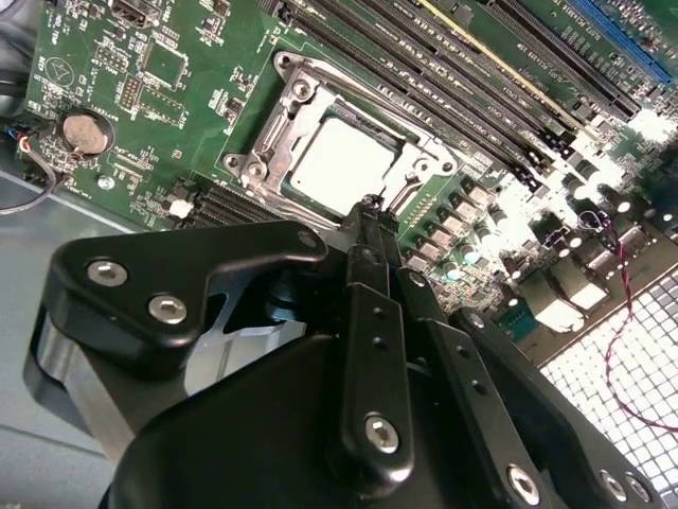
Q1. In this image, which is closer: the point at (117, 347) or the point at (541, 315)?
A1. The point at (117, 347).

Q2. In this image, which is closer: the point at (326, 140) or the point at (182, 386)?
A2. The point at (182, 386).

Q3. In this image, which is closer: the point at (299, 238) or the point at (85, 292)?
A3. The point at (85, 292).

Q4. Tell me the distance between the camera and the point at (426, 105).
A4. Roughly 7.6 inches.

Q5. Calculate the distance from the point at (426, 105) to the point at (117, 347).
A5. Roughly 6.7 inches.

